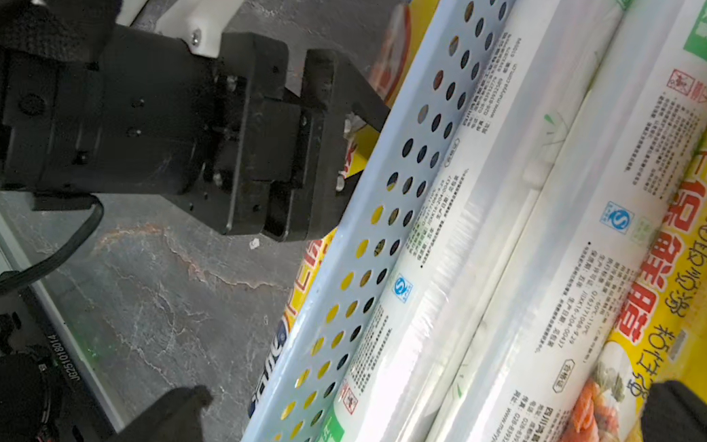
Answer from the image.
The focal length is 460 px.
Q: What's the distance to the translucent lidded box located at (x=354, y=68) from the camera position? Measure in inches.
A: There isn't a translucent lidded box in this view.
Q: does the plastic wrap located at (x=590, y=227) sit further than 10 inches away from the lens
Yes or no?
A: no
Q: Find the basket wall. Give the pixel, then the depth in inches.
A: (x=413, y=122), 7.2 inches
